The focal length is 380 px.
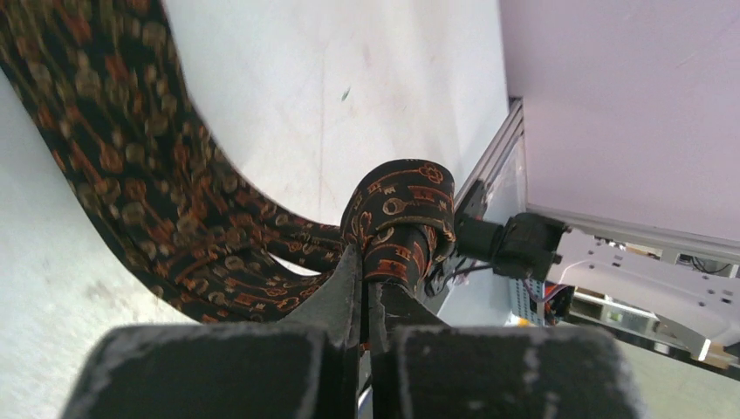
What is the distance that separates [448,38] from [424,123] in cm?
11.4

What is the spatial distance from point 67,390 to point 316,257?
0.158m

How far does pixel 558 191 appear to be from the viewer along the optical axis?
0.812 meters

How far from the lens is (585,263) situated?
452 millimetres

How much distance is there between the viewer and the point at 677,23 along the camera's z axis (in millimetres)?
512

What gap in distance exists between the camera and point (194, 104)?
0.232 m

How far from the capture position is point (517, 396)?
30mm

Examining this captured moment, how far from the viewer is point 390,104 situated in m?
0.399

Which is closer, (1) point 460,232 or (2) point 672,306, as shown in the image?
(2) point 672,306

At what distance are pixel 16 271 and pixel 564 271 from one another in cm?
49.5

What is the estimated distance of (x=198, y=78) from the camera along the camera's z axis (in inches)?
9.25

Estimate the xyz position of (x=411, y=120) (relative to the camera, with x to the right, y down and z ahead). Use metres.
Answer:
(0.045, -0.105, 0.438)

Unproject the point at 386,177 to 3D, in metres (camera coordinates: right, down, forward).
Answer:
(0.005, -0.012, 0.143)

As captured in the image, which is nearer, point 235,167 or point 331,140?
point 235,167

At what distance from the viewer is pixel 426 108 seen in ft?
1.506

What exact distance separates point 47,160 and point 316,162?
185 mm

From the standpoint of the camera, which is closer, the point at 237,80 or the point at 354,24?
the point at 237,80
